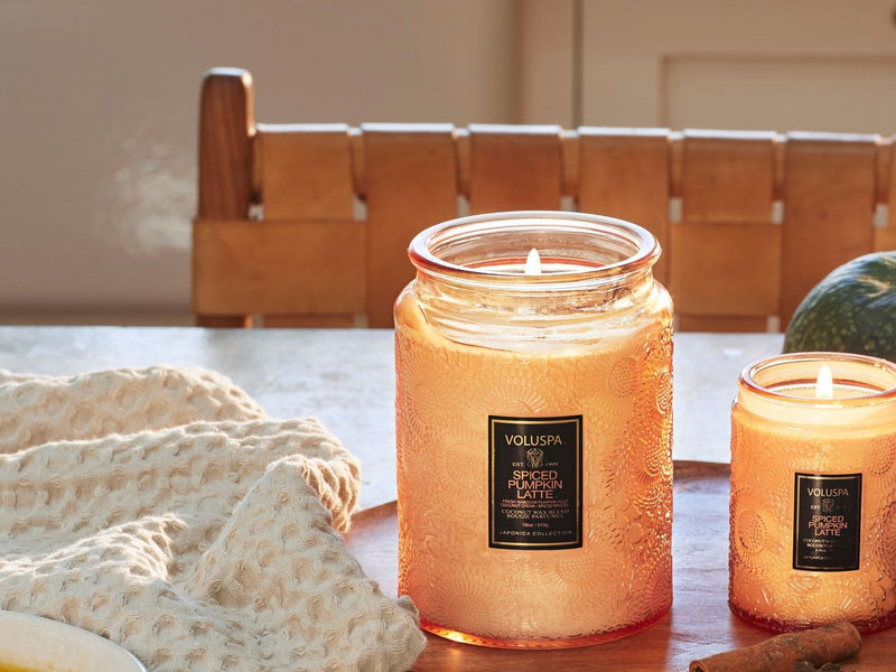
(1) Of the round wooden tray at 699,623 and the wooden chair at 658,179, which lies nearer to the camera? Format: JSON
Solution: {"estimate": "round wooden tray"}
(2) The point at 401,168 and the round wooden tray at 699,623: distance? Report lengths in cm. Format: JSON
Solution: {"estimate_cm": 56.4}
(3) Along the viewing direction, how far away is the point at 166,605? Report lengths in cm. Format: JSON
Solution: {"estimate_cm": 91.8}
(4) Any idea how far the large glass candle jar at 534,430 is from the wooden chair at 658,179? Report lengths in cm. Format: JSON
Solution: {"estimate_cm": 57.7}
